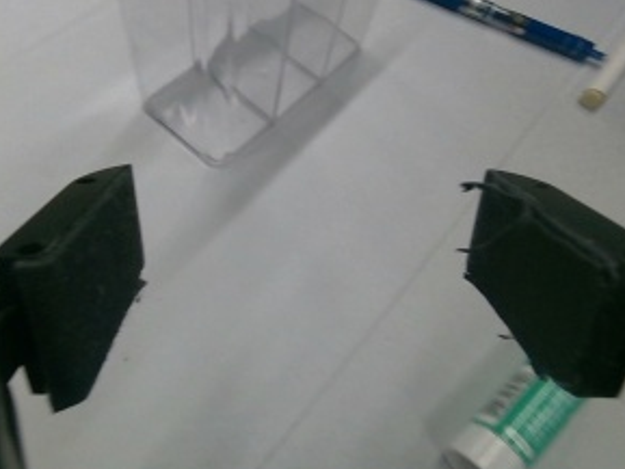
- Give me the depth of point (251, 98).
- 21.2 cm
- Need depth of point (236, 340) from the camera.
- 19.8 cm
- Tell me the distance between point (236, 340) and point (377, 448).
- 7.2 cm
- What is the depth value of point (81, 94)?
- 24.0 cm
- What's the depth to point (152, 258)?
- 20.7 cm
- Where along the depth axis is point (377, 448), counting from the camera?
- 18.9 cm
- How do point (325, 109) and point (479, 22) compare, which is closer to the camera?
- point (325, 109)
